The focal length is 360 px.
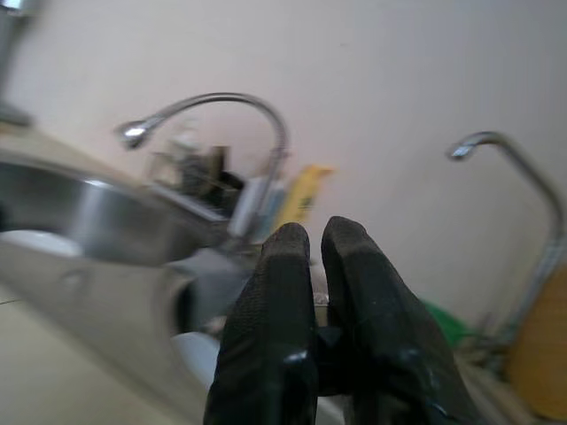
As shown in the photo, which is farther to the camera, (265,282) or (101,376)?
(101,376)

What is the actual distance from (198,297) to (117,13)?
2.498ft

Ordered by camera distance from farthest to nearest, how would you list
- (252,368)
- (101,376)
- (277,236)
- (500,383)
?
(500,383) > (101,376) > (277,236) > (252,368)

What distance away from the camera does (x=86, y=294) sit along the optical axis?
0.297 meters

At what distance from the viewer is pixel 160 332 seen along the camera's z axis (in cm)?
29.0

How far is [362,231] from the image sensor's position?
0.088 meters

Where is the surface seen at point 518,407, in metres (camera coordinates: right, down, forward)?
(0.291, 0.250, 0.445)

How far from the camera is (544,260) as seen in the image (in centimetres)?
52.1

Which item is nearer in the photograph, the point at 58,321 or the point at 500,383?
the point at 58,321

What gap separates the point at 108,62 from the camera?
0.861 m

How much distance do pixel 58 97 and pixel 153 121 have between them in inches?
20.56

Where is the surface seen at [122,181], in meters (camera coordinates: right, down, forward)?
(-0.350, -0.055, 0.784)

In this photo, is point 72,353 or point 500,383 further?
point 500,383

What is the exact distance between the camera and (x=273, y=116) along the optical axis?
0.596 m

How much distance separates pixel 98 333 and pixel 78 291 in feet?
0.201

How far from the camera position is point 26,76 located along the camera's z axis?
3.064 ft

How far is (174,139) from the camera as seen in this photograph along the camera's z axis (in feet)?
2.449

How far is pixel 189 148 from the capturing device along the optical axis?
74.3cm

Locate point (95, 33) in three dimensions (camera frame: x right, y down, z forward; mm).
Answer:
(-457, -420, 874)

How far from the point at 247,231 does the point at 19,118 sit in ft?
2.319

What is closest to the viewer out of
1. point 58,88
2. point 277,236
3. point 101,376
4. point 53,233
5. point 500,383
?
point 277,236

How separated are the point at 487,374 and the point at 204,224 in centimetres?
52.1

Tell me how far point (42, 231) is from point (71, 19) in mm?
578
